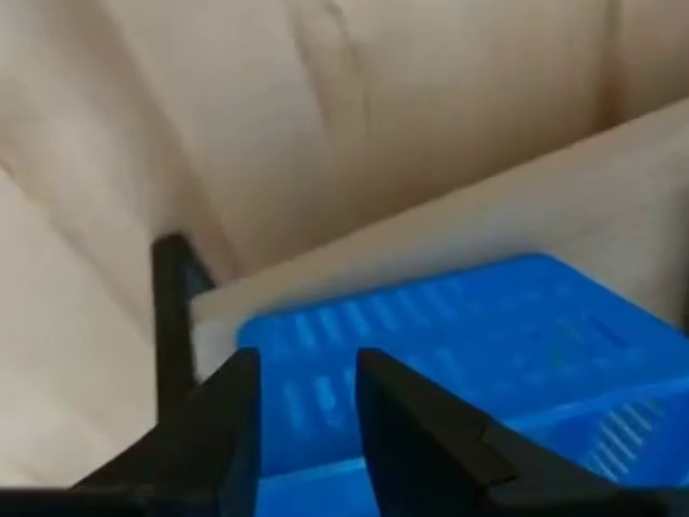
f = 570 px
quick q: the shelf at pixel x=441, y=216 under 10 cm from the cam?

no

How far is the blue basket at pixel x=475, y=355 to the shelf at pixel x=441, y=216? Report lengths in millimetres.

42 mm

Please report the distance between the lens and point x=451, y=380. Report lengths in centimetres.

12.2 cm

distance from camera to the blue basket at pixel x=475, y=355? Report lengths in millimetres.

128 mm

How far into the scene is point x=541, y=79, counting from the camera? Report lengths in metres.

0.187 m

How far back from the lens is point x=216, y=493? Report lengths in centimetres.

5.5 cm

